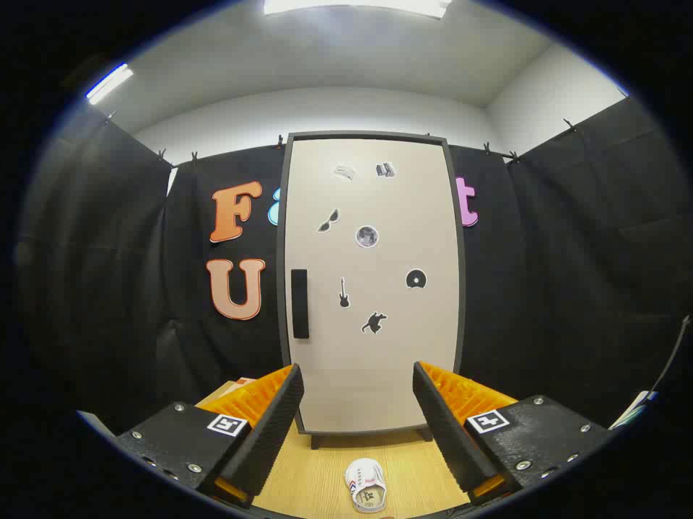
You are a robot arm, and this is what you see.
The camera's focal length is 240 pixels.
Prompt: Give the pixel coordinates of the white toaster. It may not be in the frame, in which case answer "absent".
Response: absent

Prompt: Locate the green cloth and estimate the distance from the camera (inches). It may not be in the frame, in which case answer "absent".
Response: absent

Prompt: Any shoe cabinet door in view? Reply YES or NO.
Response: YES.

Prompt: Measure the straight-line distance from the black matt handle located at (299, 303) to the spot at (222, 339). Use inches. It may not be in the frame, in which case answer "absent".
Response: 29.2

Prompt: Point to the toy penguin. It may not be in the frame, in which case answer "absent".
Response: absent

